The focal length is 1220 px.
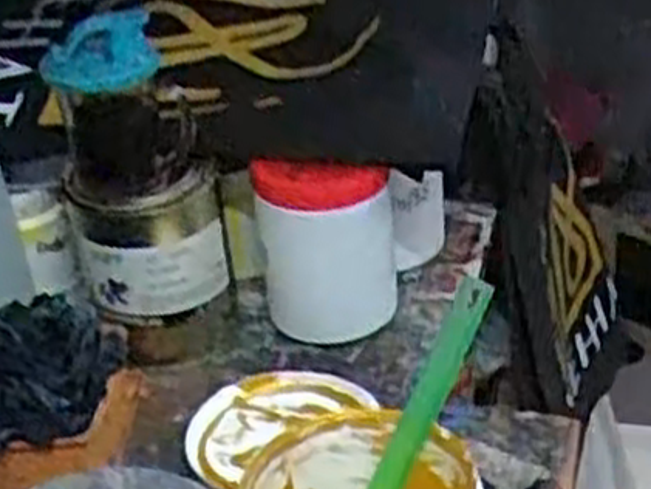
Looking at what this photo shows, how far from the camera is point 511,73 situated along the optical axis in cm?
116.8

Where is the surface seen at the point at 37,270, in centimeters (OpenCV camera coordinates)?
(-22.3, 2.2, 100.2)

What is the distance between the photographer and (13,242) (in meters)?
0.975

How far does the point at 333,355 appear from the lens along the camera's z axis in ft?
3.103

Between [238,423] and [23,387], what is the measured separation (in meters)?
0.150

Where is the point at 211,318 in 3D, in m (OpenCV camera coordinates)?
(-0.087, 0.058, 0.967)

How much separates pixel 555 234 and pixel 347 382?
0.561 metres

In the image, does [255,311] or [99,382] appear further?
[255,311]

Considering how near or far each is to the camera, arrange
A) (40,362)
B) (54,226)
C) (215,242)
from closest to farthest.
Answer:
(40,362)
(215,242)
(54,226)

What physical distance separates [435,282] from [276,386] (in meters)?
0.189

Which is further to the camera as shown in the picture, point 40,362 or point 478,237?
point 478,237

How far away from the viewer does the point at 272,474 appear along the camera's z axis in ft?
2.252

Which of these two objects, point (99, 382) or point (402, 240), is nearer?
point (99, 382)

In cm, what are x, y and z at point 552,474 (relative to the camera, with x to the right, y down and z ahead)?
(15.2, 15.5, 80.1)

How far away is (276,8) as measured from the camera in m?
1.101

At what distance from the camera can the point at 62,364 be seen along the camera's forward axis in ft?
2.614

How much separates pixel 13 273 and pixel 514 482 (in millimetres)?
416

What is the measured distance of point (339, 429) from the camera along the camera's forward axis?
0.684m

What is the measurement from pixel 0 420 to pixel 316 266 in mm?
254

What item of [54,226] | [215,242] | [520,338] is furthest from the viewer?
[520,338]

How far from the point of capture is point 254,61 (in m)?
1.064

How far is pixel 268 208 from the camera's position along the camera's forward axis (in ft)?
2.973

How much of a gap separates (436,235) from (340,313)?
0.416ft
